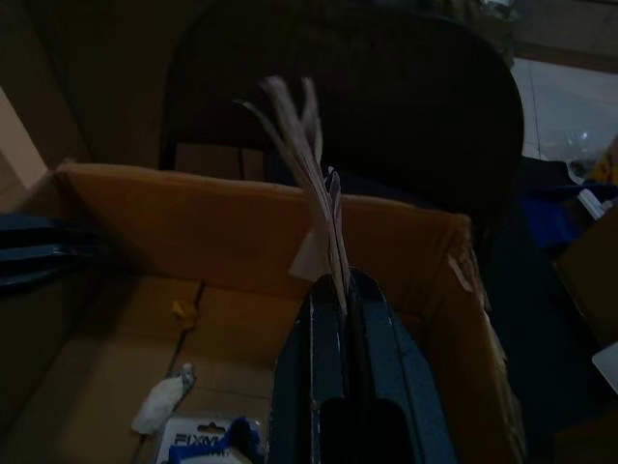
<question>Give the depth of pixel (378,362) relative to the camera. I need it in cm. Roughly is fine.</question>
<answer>Close to 7 centimeters.</answer>
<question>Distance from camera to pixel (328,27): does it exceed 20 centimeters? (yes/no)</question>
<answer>Yes.</answer>
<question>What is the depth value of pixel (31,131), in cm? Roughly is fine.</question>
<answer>Somewhere near 89 centimeters.</answer>
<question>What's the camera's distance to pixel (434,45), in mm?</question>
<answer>About 368 millimeters.</answer>
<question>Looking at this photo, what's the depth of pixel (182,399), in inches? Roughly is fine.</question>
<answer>It's 14 inches away.</answer>
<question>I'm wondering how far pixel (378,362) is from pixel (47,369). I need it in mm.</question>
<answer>Looks like 416 millimeters.</answer>
